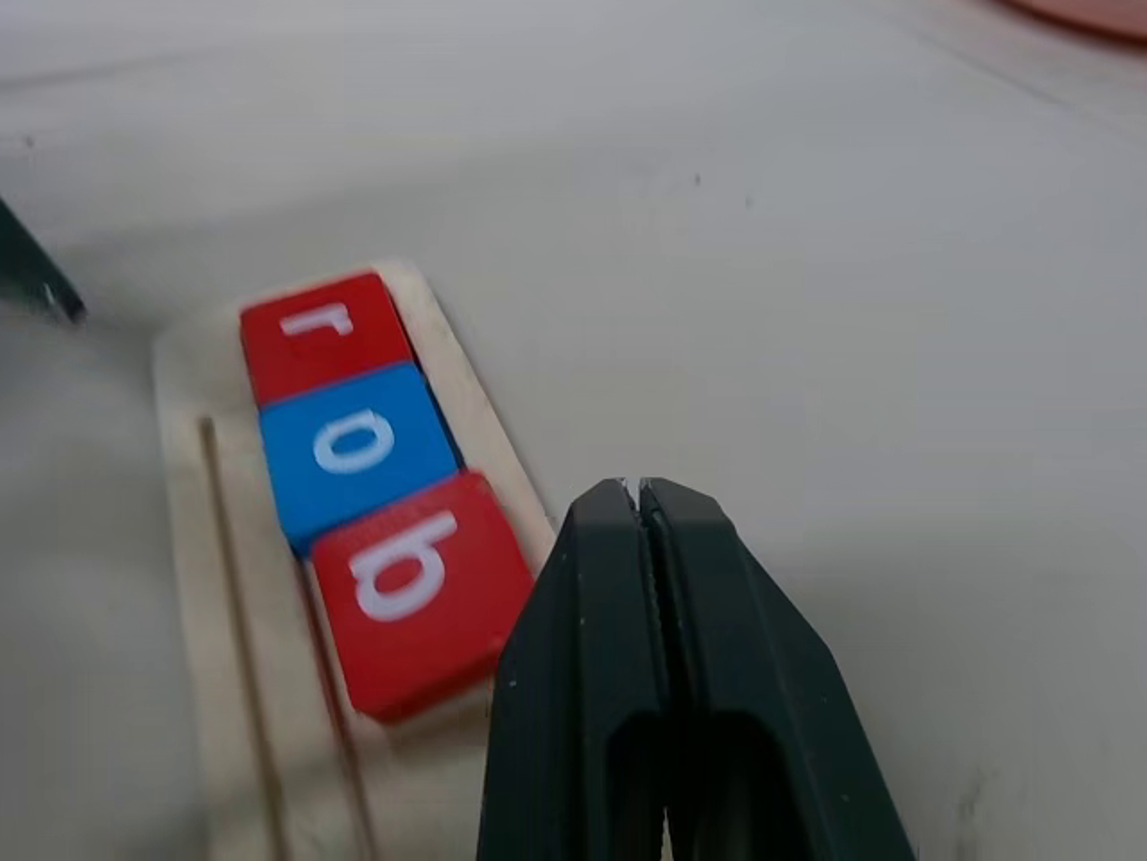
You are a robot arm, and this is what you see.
Operator: What does the blue tile measure across? (in millimeters) A rough figure will do.
Robot: Approximately 32 millimeters
Operator: What's the distance to the red letter block located at (423,582) from the camera position? (in millimeters) A rough figure will do.
Robot: Approximately 113 millimeters
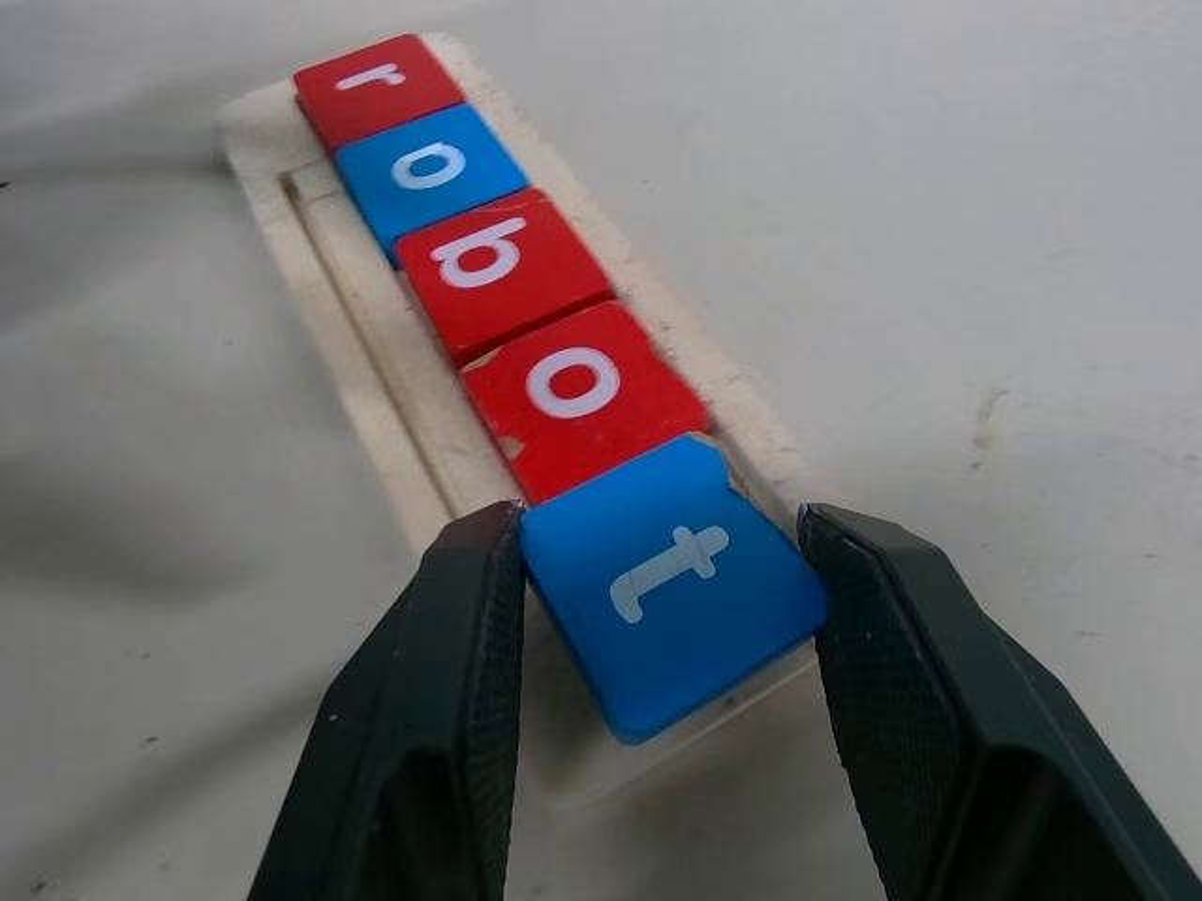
Operator: What's the distance to the red letter block located at (573,398) from the camera position? (in millimeters) A rough figure will do.
Robot: Approximately 120 millimeters
